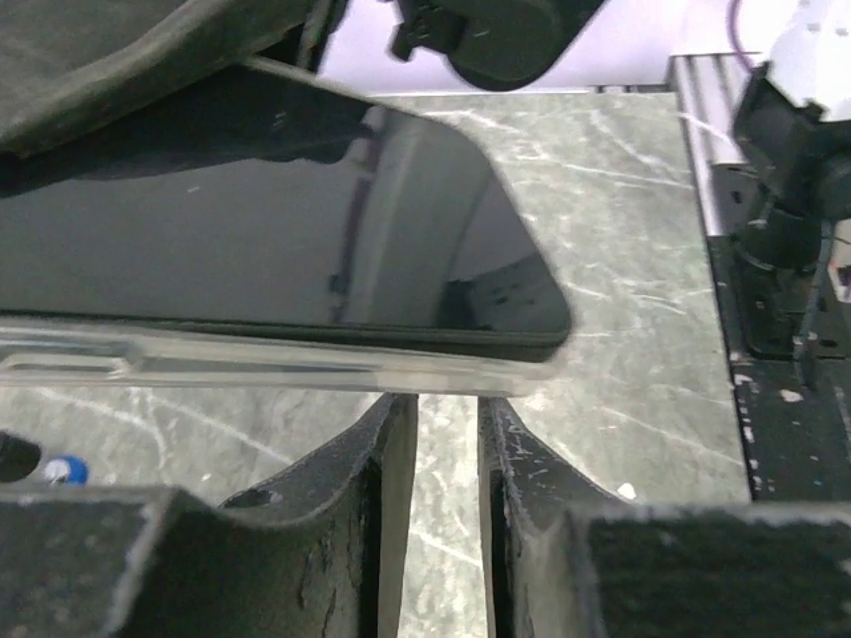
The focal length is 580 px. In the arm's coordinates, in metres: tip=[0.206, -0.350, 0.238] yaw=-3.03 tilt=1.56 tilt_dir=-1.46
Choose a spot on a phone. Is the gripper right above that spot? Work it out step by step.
Phone: pixel (270, 235)
Where the gripper would land: (447, 389)
Error right in the image ≈ -0.018 m
Error up in the image ≈ -0.014 m (measured parallel to the ground, though from here the point appears above the landing spot)
Image right, in the arm's axes = (cos(yaw), sin(yaw)) = (cos(-3.03), sin(-3.03)) = (-0.994, -0.111)
Image up, in the arm's axes = (-sin(yaw), cos(yaw)) = (0.111, -0.994)
Move = error right × image right + error up × image up = -0.018 × (-0.994, -0.111) + (-0.014) × (0.111, -0.994) = (0.016, 0.016) m
New position = tip + move = (0.206, -0.350) + (0.016, 0.016) = (0.222, -0.334) m
Length of the move = √(0.016² + 0.016²) = 0.023 m
Lined up (within 0.02 m)? 0.023 ≥ 0.02, so no
